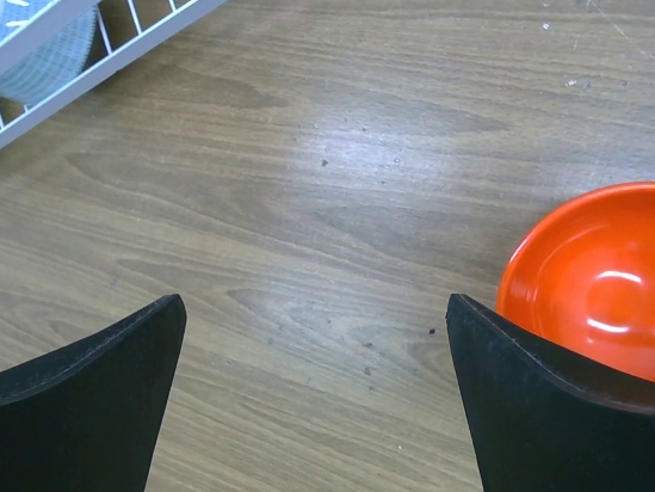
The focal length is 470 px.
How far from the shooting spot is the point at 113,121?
348 mm

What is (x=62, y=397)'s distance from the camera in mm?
84

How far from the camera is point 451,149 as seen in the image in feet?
0.859

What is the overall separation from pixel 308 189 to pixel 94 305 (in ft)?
0.659

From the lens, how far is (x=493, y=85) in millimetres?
252

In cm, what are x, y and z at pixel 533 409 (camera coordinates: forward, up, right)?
(8.4, -3.0, 3.8)

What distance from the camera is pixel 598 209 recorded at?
19.4 cm

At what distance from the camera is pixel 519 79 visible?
0.810 ft

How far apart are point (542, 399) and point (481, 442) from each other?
1.63 inches

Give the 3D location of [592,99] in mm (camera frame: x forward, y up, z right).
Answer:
(235, 75, 135)

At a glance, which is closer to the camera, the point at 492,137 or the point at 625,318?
the point at 625,318

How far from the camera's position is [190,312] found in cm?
33.2

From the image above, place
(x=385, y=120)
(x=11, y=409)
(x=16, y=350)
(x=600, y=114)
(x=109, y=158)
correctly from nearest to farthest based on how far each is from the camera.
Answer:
1. (x=11, y=409)
2. (x=600, y=114)
3. (x=385, y=120)
4. (x=109, y=158)
5. (x=16, y=350)

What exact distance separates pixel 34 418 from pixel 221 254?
246 mm

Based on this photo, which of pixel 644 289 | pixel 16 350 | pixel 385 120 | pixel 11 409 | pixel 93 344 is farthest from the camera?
pixel 16 350

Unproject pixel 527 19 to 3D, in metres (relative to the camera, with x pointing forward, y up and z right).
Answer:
(0.244, 0.120, 0.106)

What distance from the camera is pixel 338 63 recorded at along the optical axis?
0.928 feet

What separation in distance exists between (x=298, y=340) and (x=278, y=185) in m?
0.101

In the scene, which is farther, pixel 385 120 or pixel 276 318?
pixel 276 318

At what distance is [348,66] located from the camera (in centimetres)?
28.1

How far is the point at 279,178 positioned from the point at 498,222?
13.6 cm

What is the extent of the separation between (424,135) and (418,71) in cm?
3.7
